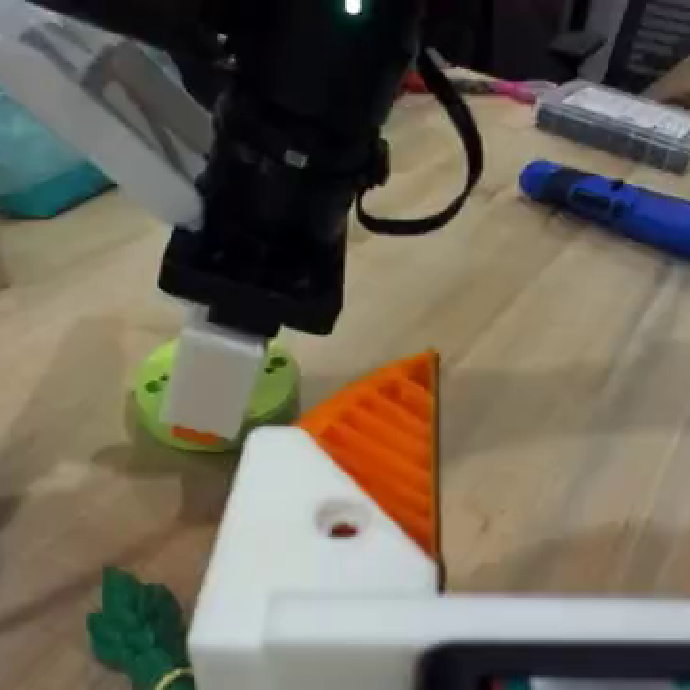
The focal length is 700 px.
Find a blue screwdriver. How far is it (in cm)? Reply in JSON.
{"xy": [658, 219], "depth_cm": 60.3}
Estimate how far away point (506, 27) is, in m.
1.715
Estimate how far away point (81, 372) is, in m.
0.407
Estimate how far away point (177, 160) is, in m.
0.263
